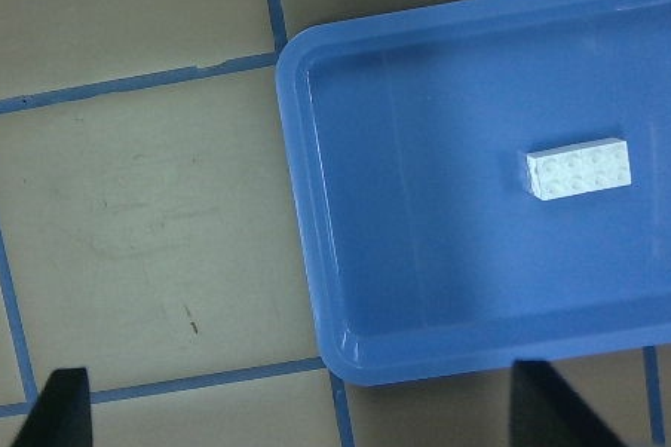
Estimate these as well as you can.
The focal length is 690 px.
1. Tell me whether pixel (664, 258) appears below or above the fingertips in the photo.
Above.
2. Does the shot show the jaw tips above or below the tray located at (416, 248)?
Below.
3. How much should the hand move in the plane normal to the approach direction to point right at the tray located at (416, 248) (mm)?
117 mm to the right; 71 mm down.
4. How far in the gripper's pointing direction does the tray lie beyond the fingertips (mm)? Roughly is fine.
356 mm.
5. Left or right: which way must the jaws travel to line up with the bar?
Right.
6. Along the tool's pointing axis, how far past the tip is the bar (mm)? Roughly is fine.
330 mm.
